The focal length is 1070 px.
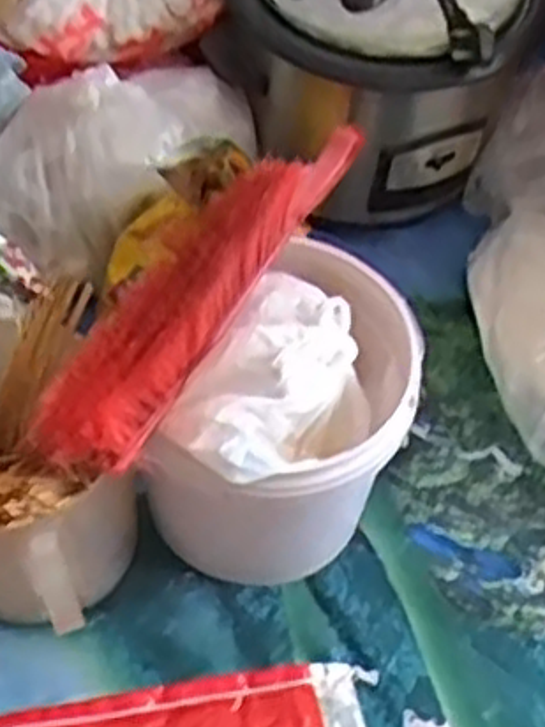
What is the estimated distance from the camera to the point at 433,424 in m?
0.927

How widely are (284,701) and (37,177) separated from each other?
0.459 m

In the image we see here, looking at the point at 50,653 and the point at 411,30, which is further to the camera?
the point at 411,30

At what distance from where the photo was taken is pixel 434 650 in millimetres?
811

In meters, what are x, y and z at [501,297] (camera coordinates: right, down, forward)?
(0.190, -0.055, 0.921)

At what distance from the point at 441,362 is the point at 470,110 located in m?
0.222

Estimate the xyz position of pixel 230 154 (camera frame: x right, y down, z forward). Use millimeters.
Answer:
(-30, -146, 757)

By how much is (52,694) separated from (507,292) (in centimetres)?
48.8

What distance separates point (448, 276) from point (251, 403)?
413 millimetres

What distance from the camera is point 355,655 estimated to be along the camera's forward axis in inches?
31.57

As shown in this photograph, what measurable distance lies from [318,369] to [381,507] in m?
0.206

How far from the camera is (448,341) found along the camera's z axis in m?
0.969

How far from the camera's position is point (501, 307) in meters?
0.921

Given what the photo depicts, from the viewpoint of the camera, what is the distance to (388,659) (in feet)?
2.632

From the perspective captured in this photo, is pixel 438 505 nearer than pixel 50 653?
No

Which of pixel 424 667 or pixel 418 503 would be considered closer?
pixel 424 667

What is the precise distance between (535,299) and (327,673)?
0.352 m

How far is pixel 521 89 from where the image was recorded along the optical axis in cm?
102.5

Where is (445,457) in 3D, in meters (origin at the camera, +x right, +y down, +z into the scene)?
(0.143, 0.079, 0.910)

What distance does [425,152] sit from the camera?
3.131 ft

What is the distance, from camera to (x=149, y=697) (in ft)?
2.486
